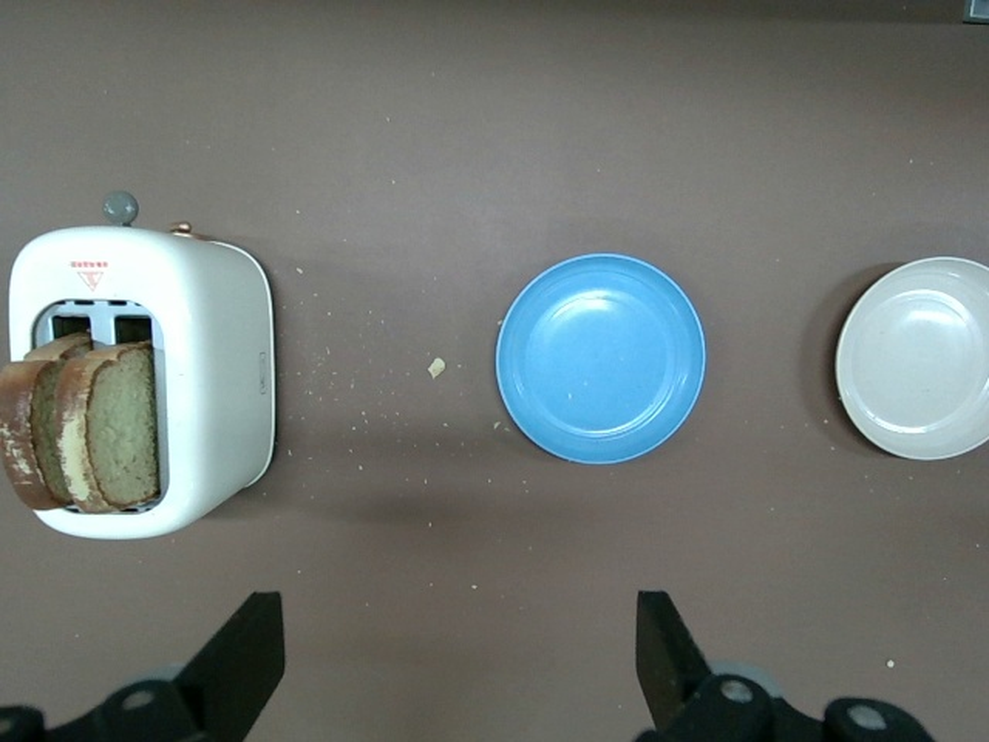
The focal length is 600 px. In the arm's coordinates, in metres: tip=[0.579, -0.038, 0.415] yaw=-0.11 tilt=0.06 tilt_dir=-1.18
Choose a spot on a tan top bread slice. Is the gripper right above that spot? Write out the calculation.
Tan top bread slice: pixel (104, 394)
Spot straight below the gripper: (477, 382)
Error right in the picture: about -0.228 m
Error up in the picture: about 0.029 m
Picture right, in the arm's axes = (cos(yaw), sin(yaw)) = (cos(-0.11), sin(-0.11)) = (0.994, -0.110)
Picture up, in the arm's axes = (-sin(yaw), cos(yaw)) = (0.110, 0.994)
Move = error right * picture right + error up * picture up = -0.228 * (0.994, -0.110) + 0.029 * (0.110, 0.994) = (-0.223, 0.054) m
New position = tip + move = (0.579, -0.038) + (-0.223, 0.054) = (0.356, 0.016) m
Length of the move = sqrt((-0.223)^2 + 0.054^2) = 0.229 m
Lined up (within 0.02 m)? 0.229 >= 0.02, so no
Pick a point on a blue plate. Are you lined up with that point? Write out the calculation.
Blue plate: pixel (598, 362)
Spot straight below the gripper: (477, 382)
Error right in the picture: about 0.117 m
Error up in the picture: about 0.017 m
Picture right, in the arm's axes = (cos(yaw), sin(yaw)) = (cos(-0.11), sin(-0.11)) = (0.994, -0.110)
Picture up, in the arm's axes = (-sin(yaw), cos(yaw)) = (0.110, 0.994)
Move = error right * picture right + error up * picture up = 0.117 * (0.994, -0.110) + 0.017 * (0.110, 0.994) = (0.118, 0.004) m
New position = tip + move = (0.579, -0.038) + (0.118, 0.004) = (0.697, -0.034) m
Length of the move = sqrt(0.118^2 + 0.004^2) = 0.118 m
Lined up (within 0.02 m)? 0.118 >= 0.02, so no
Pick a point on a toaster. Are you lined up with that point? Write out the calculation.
Toaster: pixel (187, 292)
Spot straight below the gripper: (477, 382)
Error right in the picture: about -0.196 m
Error up in the picture: about 0.091 m
Picture right, in the arm's axes = (cos(yaw), sin(yaw)) = (cos(-0.11), sin(-0.11)) = (0.994, -0.110)
Picture up, in the arm's axes = (-sin(yaw), cos(yaw)) = (0.110, 0.994)
Move = error right * picture right + error up * picture up = -0.196 * (0.994, -0.110) + 0.091 * (0.110, 0.994) = (-0.185, 0.112) m
New position = tip + move = (0.579, -0.038) + (-0.185, 0.112) = (0.394, 0.074) m
Length of the move = sqrt((-0.185)^2 + 0.112^2) = 0.216 m
Lined up (within 0.02 m)? 0.216 >= 0.02, so no
